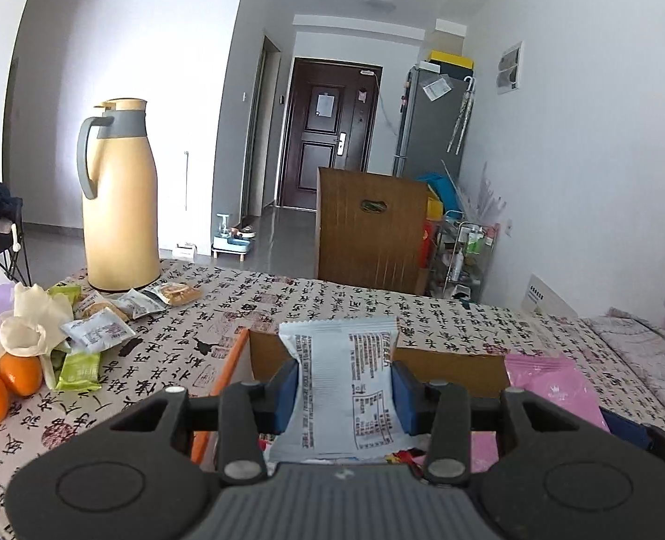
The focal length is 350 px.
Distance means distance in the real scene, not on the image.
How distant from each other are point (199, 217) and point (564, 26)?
2.801 m

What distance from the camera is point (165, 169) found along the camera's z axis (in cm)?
251.9

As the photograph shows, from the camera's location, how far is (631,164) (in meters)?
0.810

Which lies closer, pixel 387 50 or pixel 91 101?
pixel 91 101

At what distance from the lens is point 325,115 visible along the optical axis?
4.381 m

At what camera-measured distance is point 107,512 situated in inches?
1.50

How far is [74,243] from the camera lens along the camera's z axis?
8.612 ft

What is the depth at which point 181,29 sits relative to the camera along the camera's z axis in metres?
2.116

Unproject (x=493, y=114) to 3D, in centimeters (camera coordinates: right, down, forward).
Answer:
(113.5, -113.1, 213.2)

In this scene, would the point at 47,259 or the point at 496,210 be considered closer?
the point at 496,210

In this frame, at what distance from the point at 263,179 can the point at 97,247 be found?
3.576 m

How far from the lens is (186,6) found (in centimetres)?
204.0

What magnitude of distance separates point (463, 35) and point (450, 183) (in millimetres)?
1899

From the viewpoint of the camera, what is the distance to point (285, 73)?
3929 millimetres

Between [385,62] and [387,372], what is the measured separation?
4.856 m

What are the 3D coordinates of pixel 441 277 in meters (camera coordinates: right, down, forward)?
(0.688, 0.043, 2.133)

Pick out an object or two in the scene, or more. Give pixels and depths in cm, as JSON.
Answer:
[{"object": "pale blue snack packet", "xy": [344, 387], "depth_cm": 12.5}, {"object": "brown chair", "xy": [372, 224], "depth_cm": 115.4}, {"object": "yellow thermos jug", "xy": [120, 201], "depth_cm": 46.2}, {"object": "desk", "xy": [349, 303], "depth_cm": 58.1}]

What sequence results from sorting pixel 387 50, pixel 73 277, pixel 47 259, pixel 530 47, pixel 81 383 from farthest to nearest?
1. pixel 387 50
2. pixel 47 259
3. pixel 530 47
4. pixel 73 277
5. pixel 81 383
